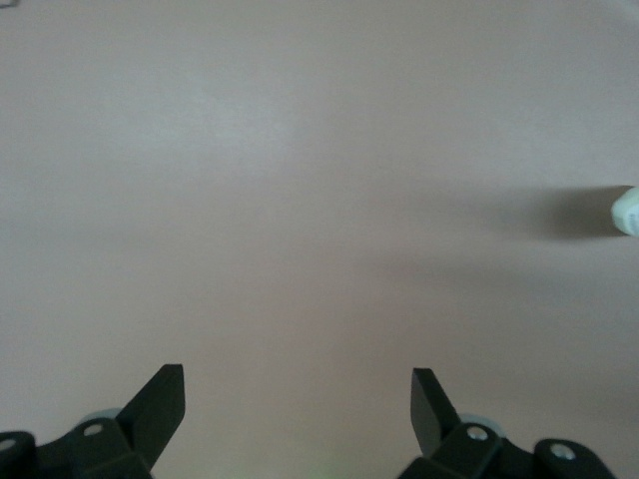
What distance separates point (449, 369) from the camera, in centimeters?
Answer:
63.1cm
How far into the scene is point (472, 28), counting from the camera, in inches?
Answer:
20.8in
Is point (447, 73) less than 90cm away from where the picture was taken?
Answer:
Yes
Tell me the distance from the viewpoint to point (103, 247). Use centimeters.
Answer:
62.7cm
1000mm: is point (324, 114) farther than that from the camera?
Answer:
No
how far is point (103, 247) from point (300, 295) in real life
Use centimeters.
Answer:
33.0cm
